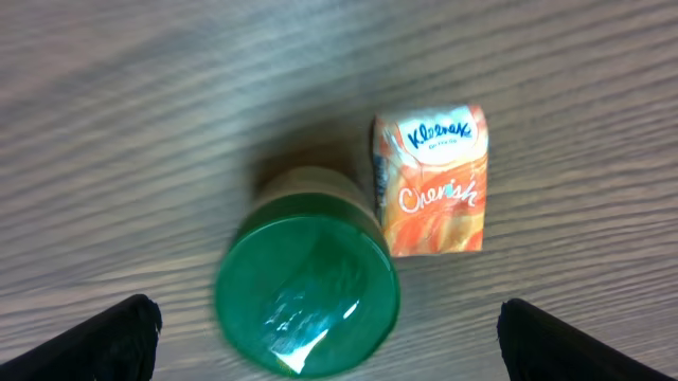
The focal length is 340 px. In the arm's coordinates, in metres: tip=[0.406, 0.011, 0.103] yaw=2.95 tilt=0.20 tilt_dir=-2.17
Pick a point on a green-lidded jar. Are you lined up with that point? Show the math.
Green-lidded jar: pixel (307, 294)
Where the gripper would land: (330, 278)
Error right in the picture ≈ -0.008 m
Error up in the picture ≈ -0.007 m
Picture right, in the arm's axes = (cos(yaw), sin(yaw)) = (cos(2.95), sin(2.95)) = (-0.982, 0.190)
Picture up, in the arm's axes = (-sin(yaw), cos(yaw)) = (-0.190, -0.982)
Move = error right * picture right + error up * picture up = -0.008 * (-0.982, 0.190) + (-0.007) * (-0.190, -0.982) = (0.009, 0.005) m
Target = tip + move = (0.406, 0.011) + (0.009, 0.005) = (0.415, 0.016) m
Length of the move = sqrt(0.009^2 + 0.005^2) = 0.010 m
Lined up (within 0.02 m)? 0.010 < 0.02, so yes
